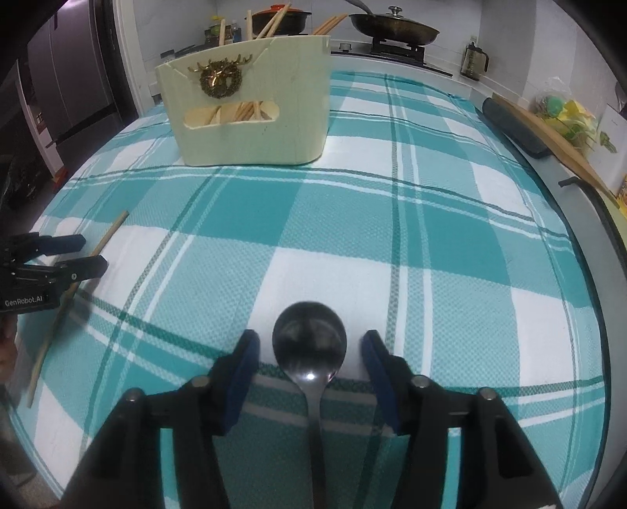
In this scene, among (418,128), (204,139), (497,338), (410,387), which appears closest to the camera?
(410,387)

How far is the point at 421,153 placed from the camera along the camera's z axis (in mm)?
226

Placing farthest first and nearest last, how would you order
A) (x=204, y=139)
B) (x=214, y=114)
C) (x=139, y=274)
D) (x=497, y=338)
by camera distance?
(x=204, y=139) → (x=214, y=114) → (x=139, y=274) → (x=497, y=338)

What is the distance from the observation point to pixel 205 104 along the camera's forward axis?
0.158 meters

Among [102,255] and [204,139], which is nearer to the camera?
[102,255]

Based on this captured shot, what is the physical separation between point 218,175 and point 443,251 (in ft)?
0.666

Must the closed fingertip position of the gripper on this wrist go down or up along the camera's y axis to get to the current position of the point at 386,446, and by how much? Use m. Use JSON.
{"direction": "down", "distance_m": 0.049}

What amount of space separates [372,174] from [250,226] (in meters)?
0.119

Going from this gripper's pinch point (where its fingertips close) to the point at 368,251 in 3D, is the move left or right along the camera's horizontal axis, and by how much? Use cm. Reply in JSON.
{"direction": "right", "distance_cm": 3.7}

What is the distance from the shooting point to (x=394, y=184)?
192 millimetres

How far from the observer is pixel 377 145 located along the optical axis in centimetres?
23.0

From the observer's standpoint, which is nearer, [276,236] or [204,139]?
[276,236]

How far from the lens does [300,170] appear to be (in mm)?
204

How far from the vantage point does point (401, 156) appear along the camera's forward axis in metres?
0.219

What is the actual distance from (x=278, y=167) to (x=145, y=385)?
20.4cm

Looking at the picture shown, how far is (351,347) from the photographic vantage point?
11.9cm

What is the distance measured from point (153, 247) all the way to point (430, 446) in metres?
0.203

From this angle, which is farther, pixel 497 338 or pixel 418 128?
pixel 418 128

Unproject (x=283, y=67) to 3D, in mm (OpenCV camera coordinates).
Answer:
(-19, -151, 131)

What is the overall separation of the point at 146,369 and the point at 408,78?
0.726 metres

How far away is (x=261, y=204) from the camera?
0.179m

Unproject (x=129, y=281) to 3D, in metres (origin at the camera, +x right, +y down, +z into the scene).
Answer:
(-0.133, 0.008, 0.142)

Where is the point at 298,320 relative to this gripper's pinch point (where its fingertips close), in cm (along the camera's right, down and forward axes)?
(-0.6, -1.5, -2.6)

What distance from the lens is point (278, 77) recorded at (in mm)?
138

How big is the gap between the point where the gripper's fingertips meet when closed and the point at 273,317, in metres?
0.023

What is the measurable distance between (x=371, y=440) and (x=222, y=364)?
7.8 centimetres

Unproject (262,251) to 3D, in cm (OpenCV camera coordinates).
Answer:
(-3.1, -1.3, 15.5)
